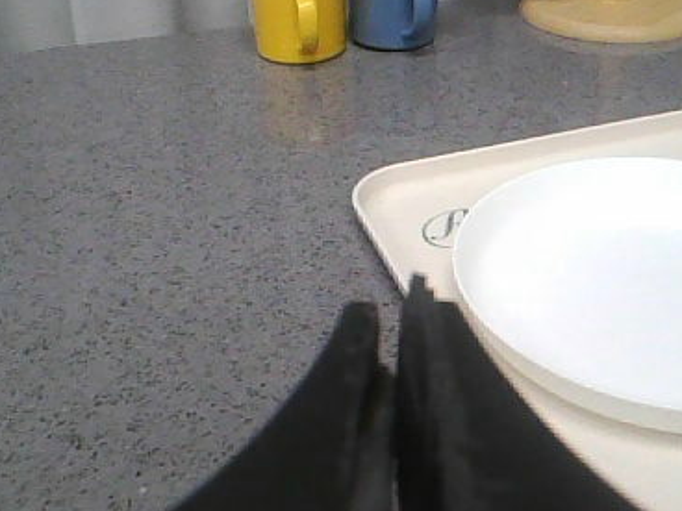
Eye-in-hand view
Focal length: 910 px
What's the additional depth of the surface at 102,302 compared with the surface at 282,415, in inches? 12.8 inches
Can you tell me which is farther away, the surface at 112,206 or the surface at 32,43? the surface at 32,43
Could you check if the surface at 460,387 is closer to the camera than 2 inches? no
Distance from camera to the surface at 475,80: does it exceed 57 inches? no
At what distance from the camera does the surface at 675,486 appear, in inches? 12.1 inches
